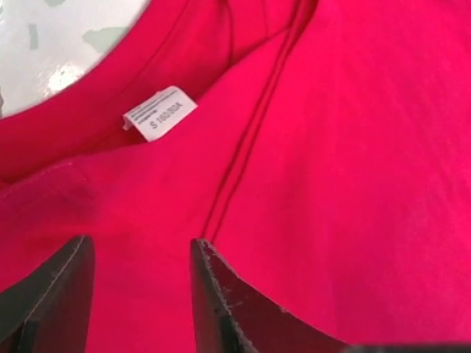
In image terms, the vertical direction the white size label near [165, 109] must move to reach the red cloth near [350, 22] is up.
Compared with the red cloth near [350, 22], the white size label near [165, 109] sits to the left in the photo.
